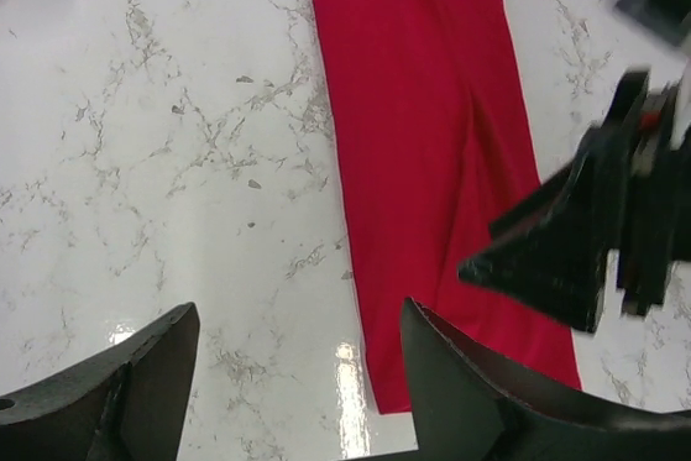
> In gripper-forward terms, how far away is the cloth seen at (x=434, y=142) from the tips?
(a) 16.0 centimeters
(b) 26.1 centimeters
(b)
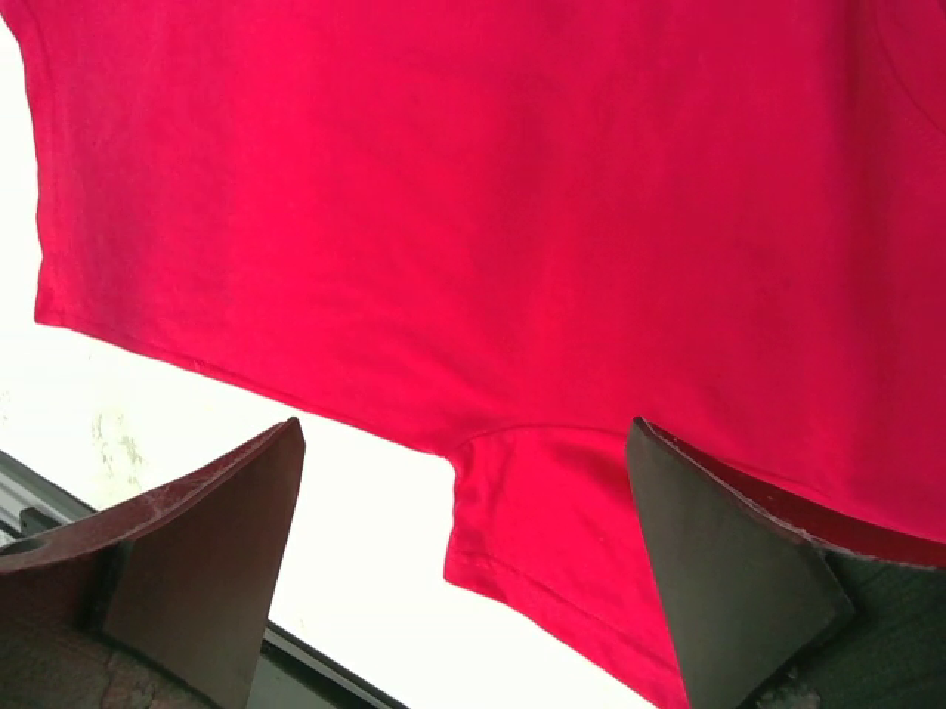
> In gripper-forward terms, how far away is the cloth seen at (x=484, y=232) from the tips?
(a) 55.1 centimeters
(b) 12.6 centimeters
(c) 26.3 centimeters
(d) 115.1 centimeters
(b)
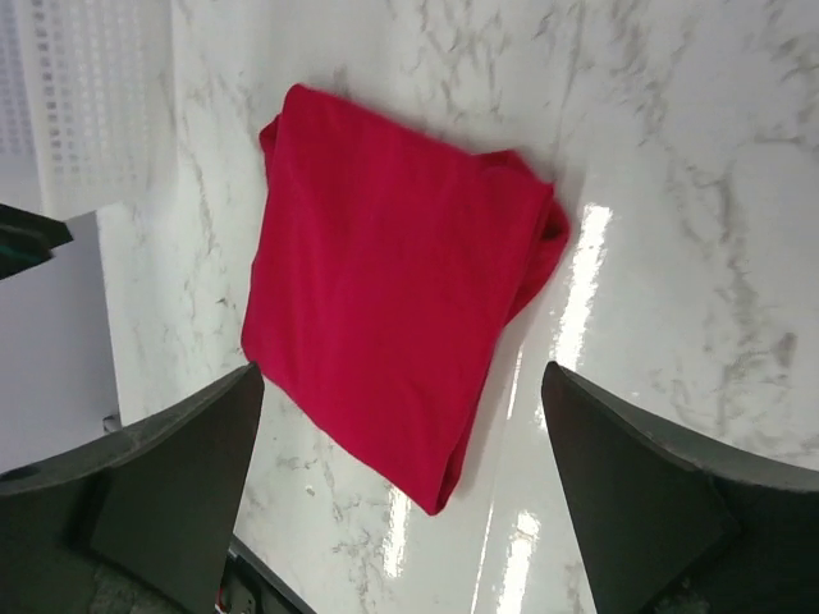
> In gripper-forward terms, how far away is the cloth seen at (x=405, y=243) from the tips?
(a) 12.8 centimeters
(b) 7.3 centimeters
(a)
